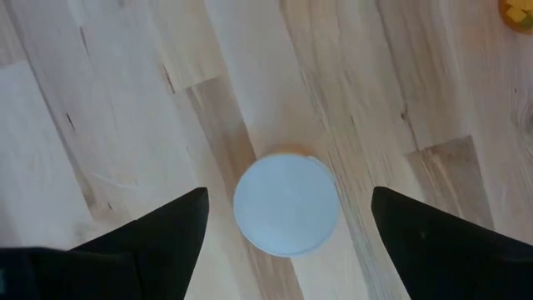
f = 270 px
Can you estimate how wide the pill bottle at pixel <287, 204> actually is in m? 0.044 m
Depth of the pill bottle at pixel <287, 204> from the viewer in m? 0.112 m
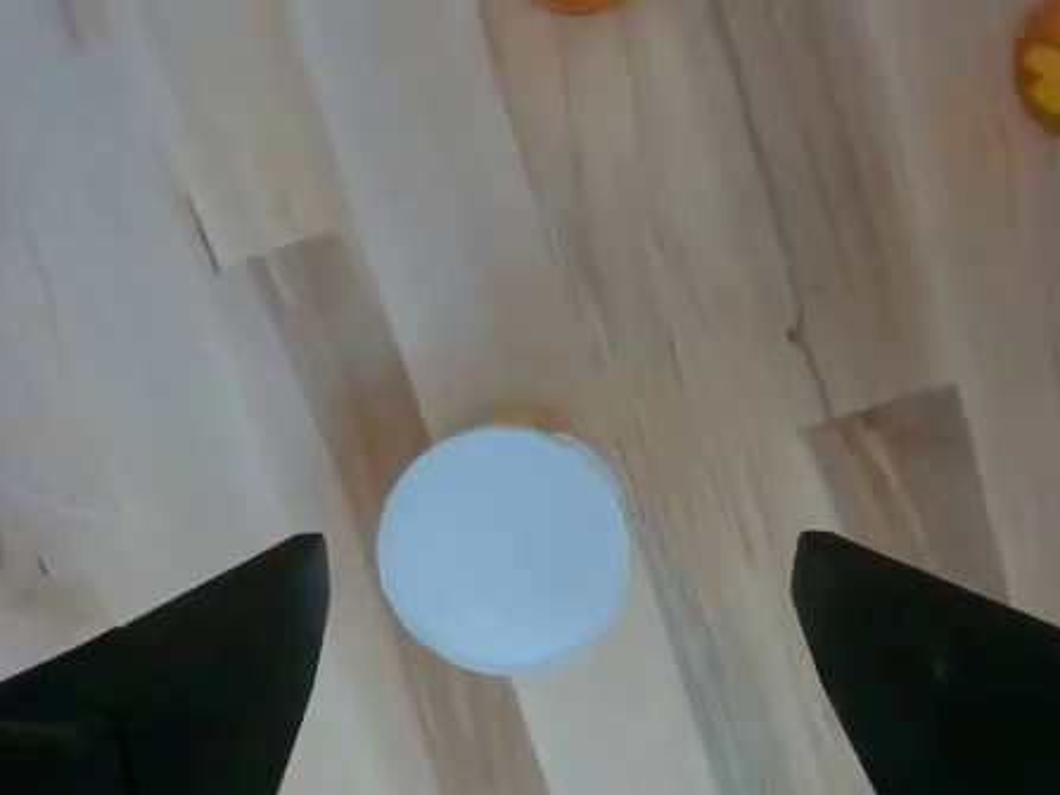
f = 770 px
Depth of the pill bottle at pixel <506, 551> from the viewer in m? 0.135 m
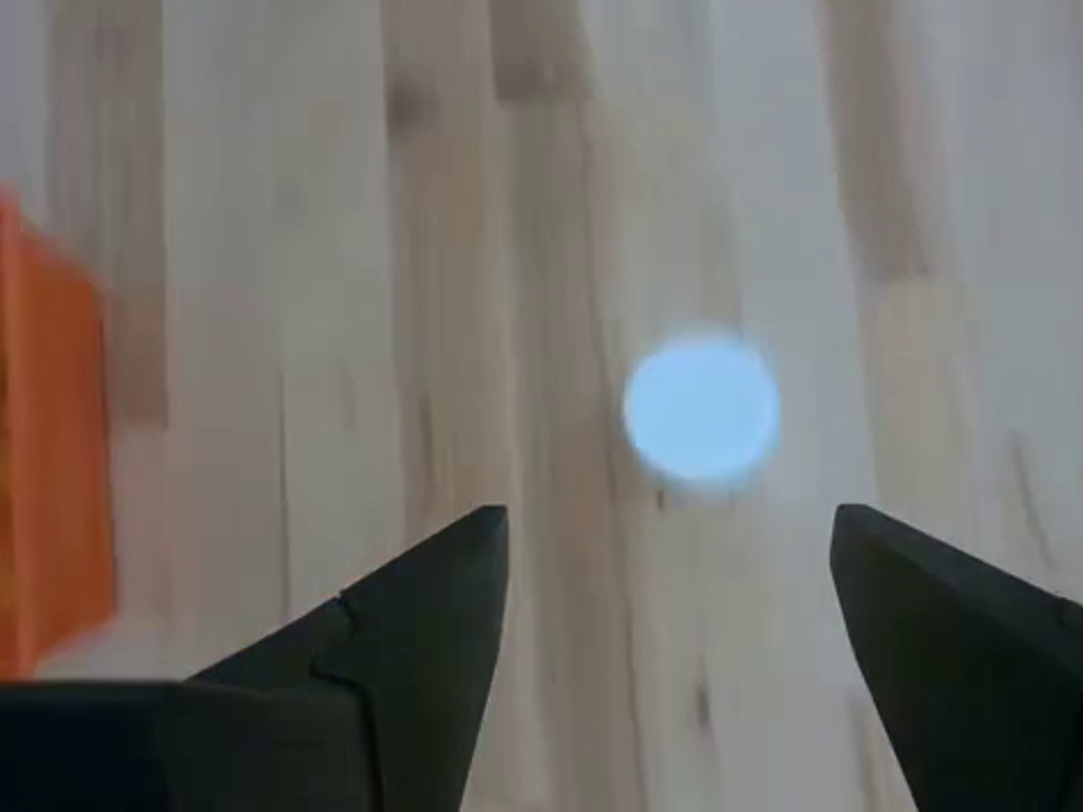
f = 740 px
Depth of the white cap at pixel <701, 411> from the viewer in m? 0.210 m
